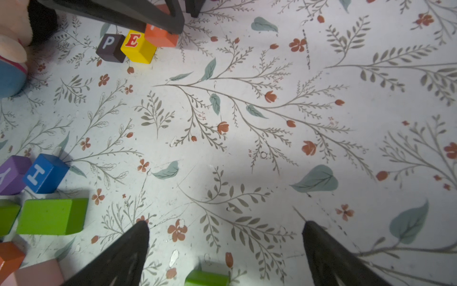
Along the gripper's pointing direction, the pale pink block at (42, 274) lies ahead of the fingertips by 0.011 meters.
Relative to the gripper, the pale pink block at (42, 274) is on the left.
